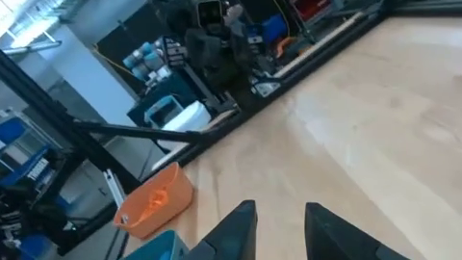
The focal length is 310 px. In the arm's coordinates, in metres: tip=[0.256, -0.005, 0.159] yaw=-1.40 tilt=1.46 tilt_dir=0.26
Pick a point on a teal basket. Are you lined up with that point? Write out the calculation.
Teal basket: at (161, 252)
Going straight down, the gripper lands: below the image
Gap right in the image: about -0.254 m
Gap up in the image: about 0.218 m
Image right, in the arm's axes = (cos(yaw), sin(yaw)) = (cos(-1.40), sin(-1.40)) = (0.170, -0.985)
Image up, in the arm's axes = (-sin(yaw), cos(yaw)) = (0.985, 0.170)
Move = gap right * image right + gap up * image up = -0.254 * (0.170, -0.985) + 0.218 * (0.985, 0.170) = (0.172, 0.287) m
New position = tip + move = (0.256, -0.005) + (0.172, 0.287) = (0.428, 0.282) m
Length of the move = sqrt(0.172^2 + 0.287^2) = 0.335 m
Lined up (within 0.02 m)? 0.335 >= 0.02, so no
